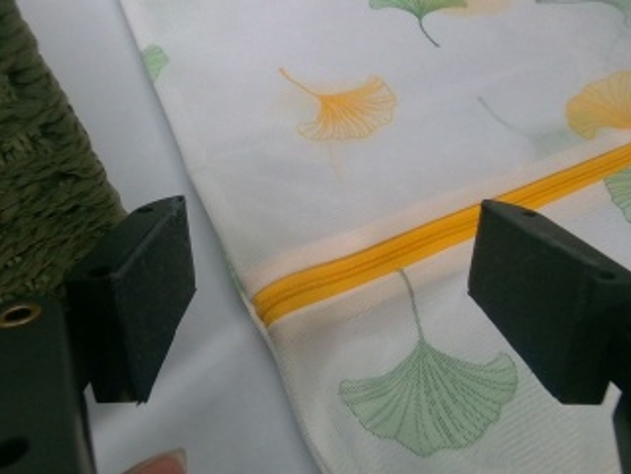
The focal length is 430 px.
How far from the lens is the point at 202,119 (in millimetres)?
191

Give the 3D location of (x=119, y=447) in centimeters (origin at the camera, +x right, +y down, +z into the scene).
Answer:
(-5.8, 6.2, 12.4)

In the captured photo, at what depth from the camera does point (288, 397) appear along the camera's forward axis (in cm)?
13.4

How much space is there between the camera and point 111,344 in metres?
0.072

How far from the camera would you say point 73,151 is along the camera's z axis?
93 millimetres

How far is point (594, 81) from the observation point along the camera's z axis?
8.80 inches

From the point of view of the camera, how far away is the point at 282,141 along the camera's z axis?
0.186 m

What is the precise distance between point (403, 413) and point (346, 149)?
0.107 meters

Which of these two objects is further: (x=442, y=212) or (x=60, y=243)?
(x=442, y=212)

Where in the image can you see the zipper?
[478,224]

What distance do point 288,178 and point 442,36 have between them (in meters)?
0.126

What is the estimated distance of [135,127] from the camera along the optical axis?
0.615 ft

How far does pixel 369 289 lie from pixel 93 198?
93 millimetres

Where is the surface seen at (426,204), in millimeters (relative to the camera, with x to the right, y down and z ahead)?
(45, -13, 173)

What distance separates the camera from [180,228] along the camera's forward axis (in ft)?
0.312

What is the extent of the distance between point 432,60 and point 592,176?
0.093 metres

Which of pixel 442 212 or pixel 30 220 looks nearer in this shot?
pixel 30 220

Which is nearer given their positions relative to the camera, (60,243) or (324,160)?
(60,243)
